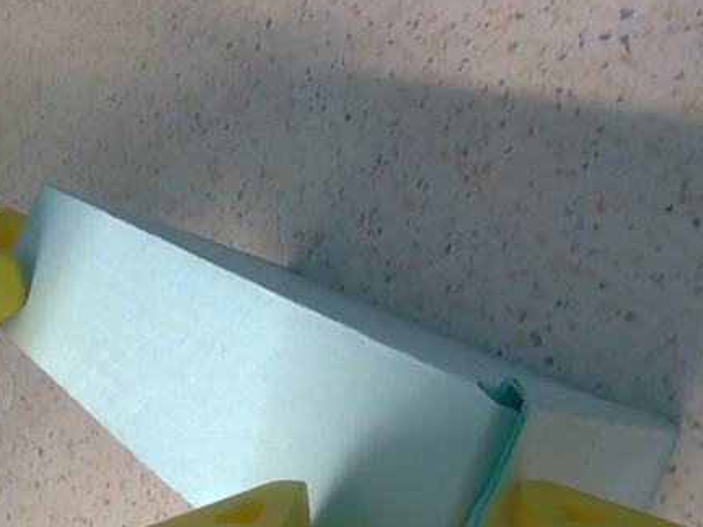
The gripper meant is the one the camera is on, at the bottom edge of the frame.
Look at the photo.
Q: Which way is the box at 252,351, left or right of the gripper jaws?
A: left
Q: Determine, in the wrist camera frame, whether the TCP must shift up or down to point straight at the box at 252,351.
A: up
Q: Looking down the gripper's axis, how far ahead of the tips is the box at 252,351, in centimeters?
A: 2.7 centimeters
